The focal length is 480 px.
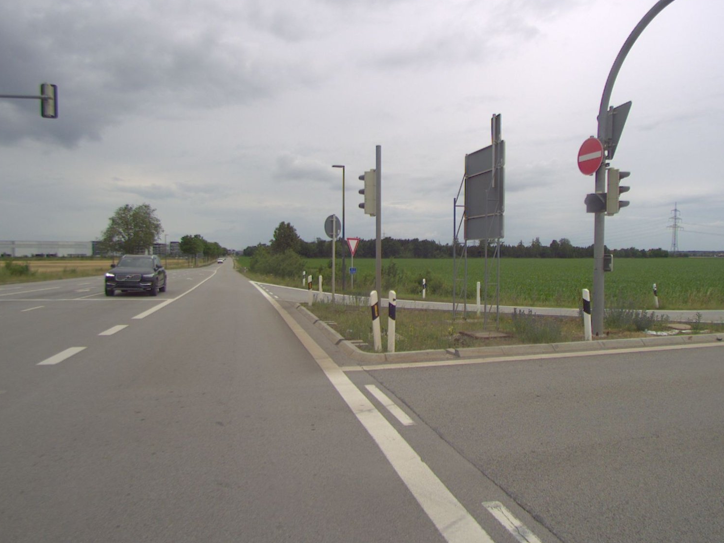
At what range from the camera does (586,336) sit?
9.08 meters

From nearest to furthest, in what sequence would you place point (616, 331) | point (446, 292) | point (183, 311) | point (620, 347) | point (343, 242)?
point (620, 347) → point (616, 331) → point (183, 311) → point (446, 292) → point (343, 242)

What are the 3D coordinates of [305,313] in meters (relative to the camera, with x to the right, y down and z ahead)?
(-1.61, 1.17, 14.13)

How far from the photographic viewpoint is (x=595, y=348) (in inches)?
327

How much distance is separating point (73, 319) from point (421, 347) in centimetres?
872

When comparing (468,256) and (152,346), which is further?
(468,256)

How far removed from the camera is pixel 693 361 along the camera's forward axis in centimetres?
735

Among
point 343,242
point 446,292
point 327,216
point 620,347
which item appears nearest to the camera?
point 620,347

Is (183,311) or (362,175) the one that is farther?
(183,311)

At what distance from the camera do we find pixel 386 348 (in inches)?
338

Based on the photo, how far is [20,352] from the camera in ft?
25.4

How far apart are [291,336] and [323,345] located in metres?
1.21

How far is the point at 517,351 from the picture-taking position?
26.3ft

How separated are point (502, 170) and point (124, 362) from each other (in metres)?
9.03

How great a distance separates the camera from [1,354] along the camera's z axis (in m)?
7.59

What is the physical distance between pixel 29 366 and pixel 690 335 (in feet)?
37.2

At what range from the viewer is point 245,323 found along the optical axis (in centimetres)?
1175

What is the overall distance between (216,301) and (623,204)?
13855mm

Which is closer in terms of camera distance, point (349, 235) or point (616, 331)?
point (616, 331)

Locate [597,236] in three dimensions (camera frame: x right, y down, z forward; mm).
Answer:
(4910, -697, 9854)

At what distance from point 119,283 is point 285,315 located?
10.2 meters

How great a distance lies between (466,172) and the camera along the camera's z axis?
13453 millimetres

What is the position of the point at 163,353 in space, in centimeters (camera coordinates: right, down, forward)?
(-310, 124, 776)
